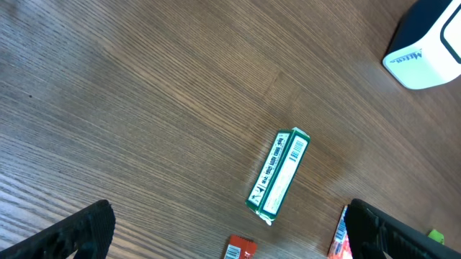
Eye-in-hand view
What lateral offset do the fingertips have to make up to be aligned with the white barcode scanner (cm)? right: 25.4 cm
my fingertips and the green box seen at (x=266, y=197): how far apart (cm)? about 15.0 cm
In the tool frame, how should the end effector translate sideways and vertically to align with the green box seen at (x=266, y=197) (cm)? right: 3.7 cm, down: 9.3 cm
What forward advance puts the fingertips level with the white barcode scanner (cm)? about 24.7 cm
